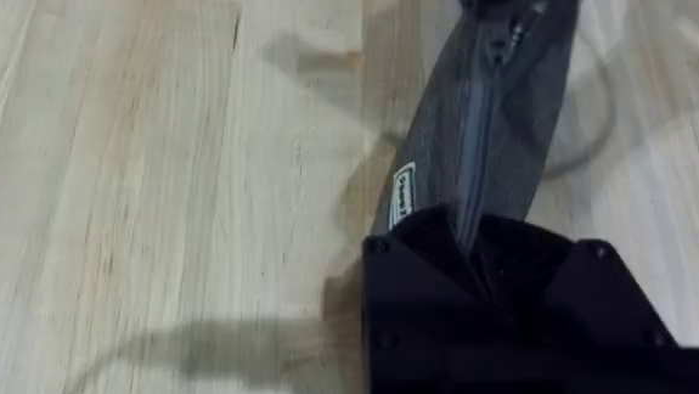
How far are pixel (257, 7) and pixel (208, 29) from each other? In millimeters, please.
40
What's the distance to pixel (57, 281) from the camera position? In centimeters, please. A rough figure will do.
25
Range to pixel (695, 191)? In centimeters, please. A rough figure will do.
31
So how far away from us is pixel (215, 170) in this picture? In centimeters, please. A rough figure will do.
28
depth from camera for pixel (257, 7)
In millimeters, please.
327
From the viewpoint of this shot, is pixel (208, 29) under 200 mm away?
No
